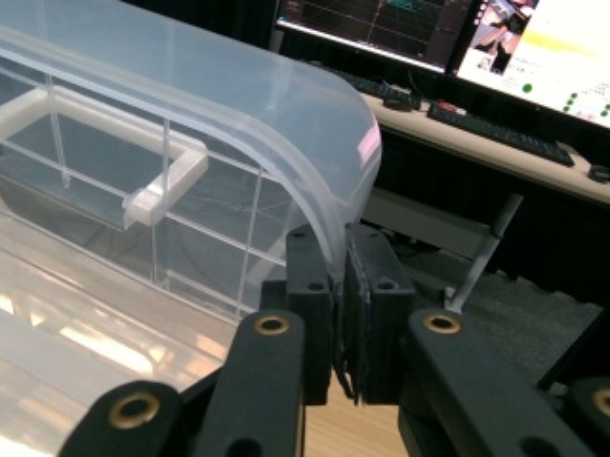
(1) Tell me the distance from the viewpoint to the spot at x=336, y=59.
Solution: It's about 155.1 centimeters away.
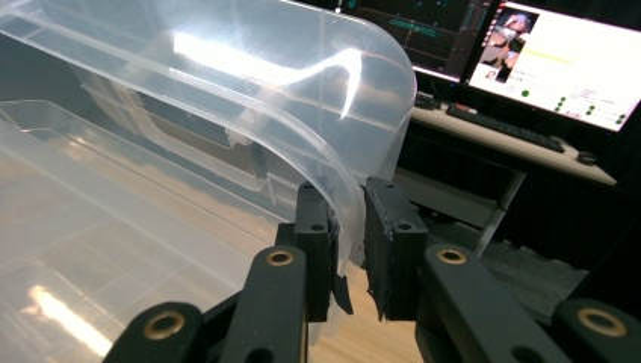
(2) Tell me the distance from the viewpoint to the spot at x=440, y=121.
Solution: It's about 113.3 centimeters away.
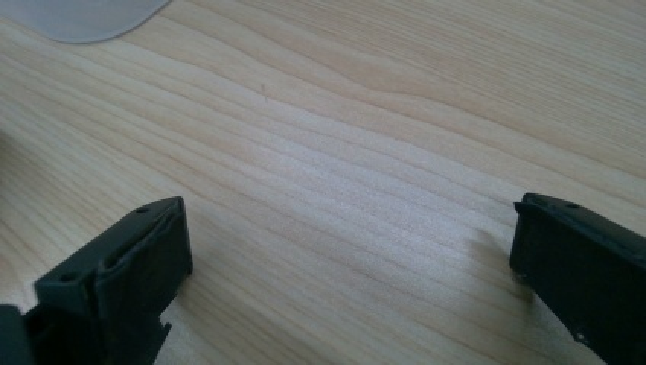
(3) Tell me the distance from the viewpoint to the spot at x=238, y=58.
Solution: It's about 13.4 centimeters away.
